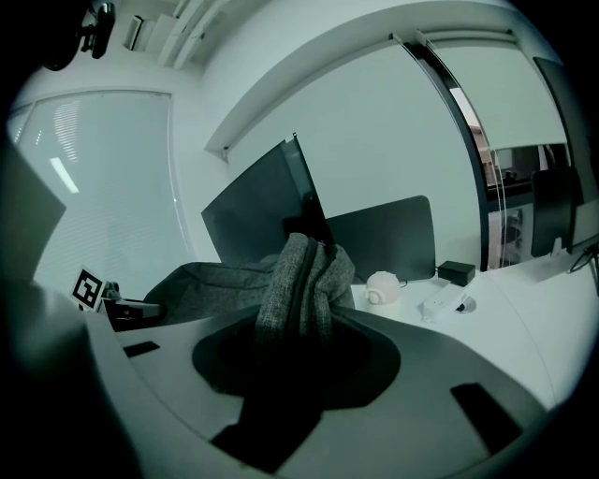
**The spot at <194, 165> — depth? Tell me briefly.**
Its depth is about 780 millimetres.

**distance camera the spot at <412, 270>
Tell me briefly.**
Roughly 336 millimetres.

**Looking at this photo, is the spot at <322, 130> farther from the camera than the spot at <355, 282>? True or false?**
True.

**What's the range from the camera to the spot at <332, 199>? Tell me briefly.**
602 millimetres.

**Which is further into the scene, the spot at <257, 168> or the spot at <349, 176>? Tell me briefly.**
The spot at <349, 176> is farther.

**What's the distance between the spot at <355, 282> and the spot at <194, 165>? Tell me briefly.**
Close to 1173 millimetres.

